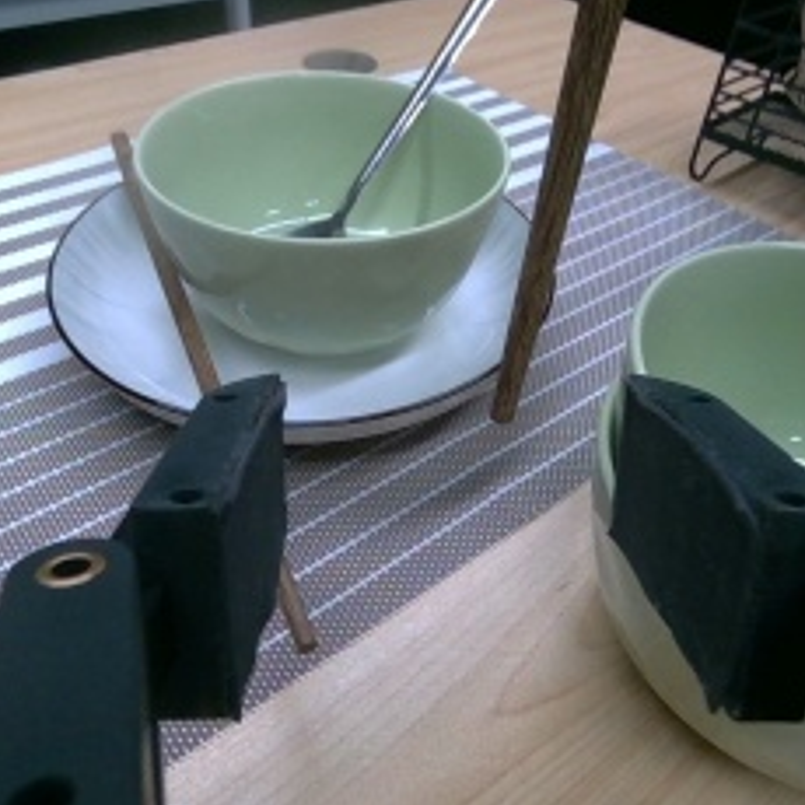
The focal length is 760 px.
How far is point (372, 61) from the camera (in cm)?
50.8
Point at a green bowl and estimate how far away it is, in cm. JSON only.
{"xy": [250, 155], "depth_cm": 28.9}
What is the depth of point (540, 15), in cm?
59.4
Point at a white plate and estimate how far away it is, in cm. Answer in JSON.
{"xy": [379, 386], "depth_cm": 26.1}
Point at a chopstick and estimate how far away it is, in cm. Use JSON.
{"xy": [201, 344], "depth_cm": 22.7}
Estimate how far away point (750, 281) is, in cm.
19.1
